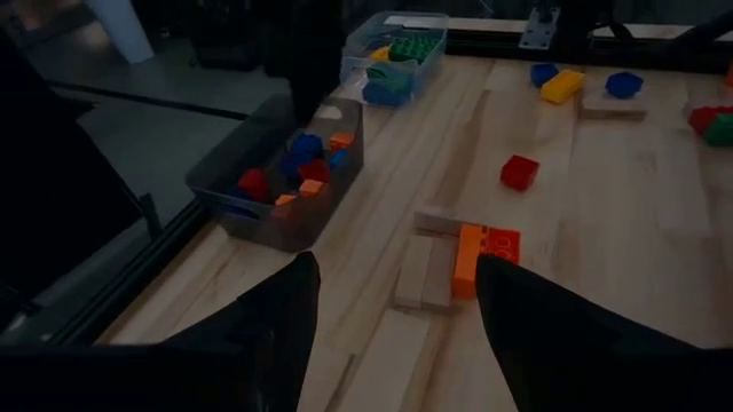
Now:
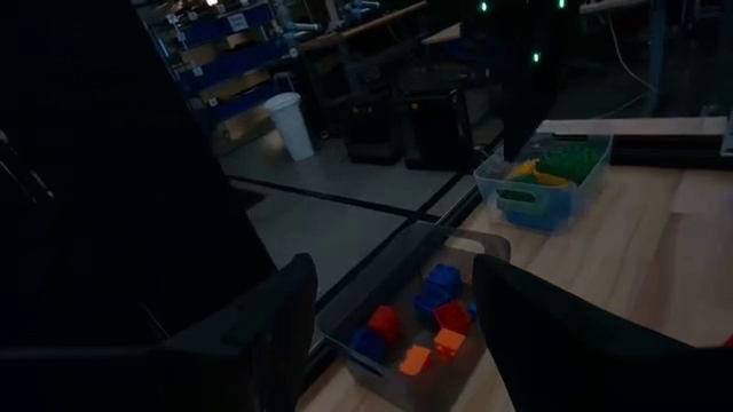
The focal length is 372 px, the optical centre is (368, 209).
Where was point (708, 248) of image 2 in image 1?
[503, 114]
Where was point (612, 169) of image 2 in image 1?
[446, 58]
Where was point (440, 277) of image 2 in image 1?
[303, 144]
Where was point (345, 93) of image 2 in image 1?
out of view
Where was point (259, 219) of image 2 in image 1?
[94, 130]
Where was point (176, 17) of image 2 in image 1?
out of view
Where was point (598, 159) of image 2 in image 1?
[435, 45]
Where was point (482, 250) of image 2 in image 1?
[340, 115]
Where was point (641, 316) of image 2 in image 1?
[457, 161]
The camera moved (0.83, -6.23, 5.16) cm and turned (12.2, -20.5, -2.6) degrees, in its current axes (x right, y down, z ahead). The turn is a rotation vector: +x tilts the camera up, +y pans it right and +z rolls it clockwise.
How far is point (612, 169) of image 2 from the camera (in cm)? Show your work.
Match in image 1: (446, 58)
Lens distortion: small
Without the rotation = (446, 58) rotated by (-12.2, 20.5, 2.6) degrees = (599, 136)
Shift in y = 136 - 169 = -33 px
Pixels from centre = 136 - 209 = -73 px
Depth = (focal length * move down - pixels from centre * move ahead) / shift = (372 * (-6.23) - (-73) * 5.16) / (-33) = (-2317.56 - (-376.68)) / (-33) = -1940.88 / (-33) = 58.8 cm
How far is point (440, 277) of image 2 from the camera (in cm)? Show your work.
Match in image 1: (303, 144)
Lens distortion: small
Without the rotation = (303, 144) rotated by (-12.2, 20.5, 2.6) degrees = (439, 225)
Shift in y = 225 - 277 = -52 px
Pixels from centre = 225 - 209 = 16 px
Depth = (focal length * move down - pixels from centre * move ahead) / shift = (372 * (-6.23) - 16 * 5.16) / (-52) = (-2317.56 - 82.56) / (-52) = -2400.12 / (-52) = 46.2 cm
